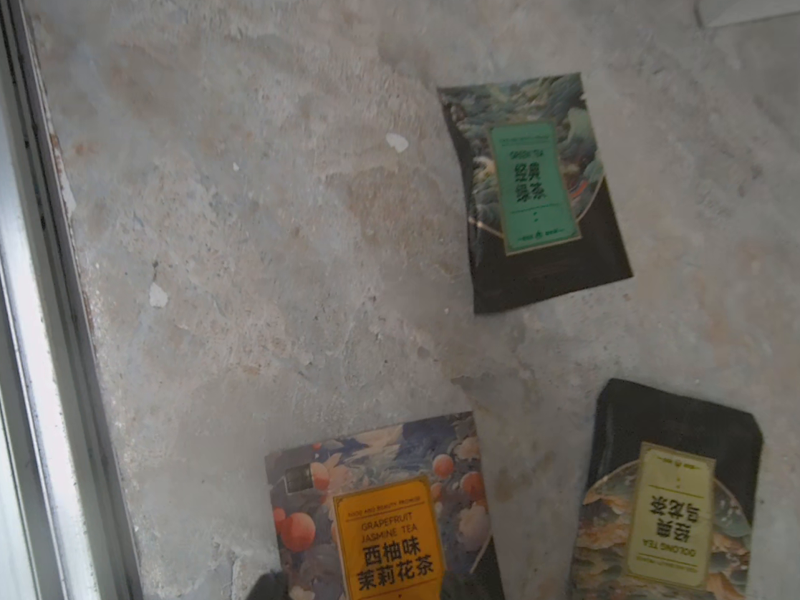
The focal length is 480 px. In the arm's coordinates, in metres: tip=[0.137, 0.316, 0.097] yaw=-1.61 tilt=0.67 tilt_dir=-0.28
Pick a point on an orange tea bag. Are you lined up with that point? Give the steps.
Orange tea bag: at (388, 532)
Spot straight below the gripper: (324, 513)
Offset right in the image ≈ 0.023 m
Offset up in the image ≈ -0.007 m
Image right, in the arm's axes = (cos(yaw), sin(yaw)) = (cos(-1.61), sin(-1.61)) = (-0.039, -0.999)
Image up, in the arm's axes = (-sin(yaw), cos(yaw)) = (0.999, -0.039)
Move = offset right × image right + offset up × image up = 0.023 × (-0.039, -0.999) + (-0.007) × (0.999, -0.039) = (-0.008, -0.023) m
Goal = tip + move = (0.137, 0.316) + (-0.008, -0.023) = (0.129, 0.293) m
Distance to move = √((-0.008)² + (-0.023)²) = 0.024 m
Lined up (within 0.02 m)? 0.024 ≥ 0.02, so no
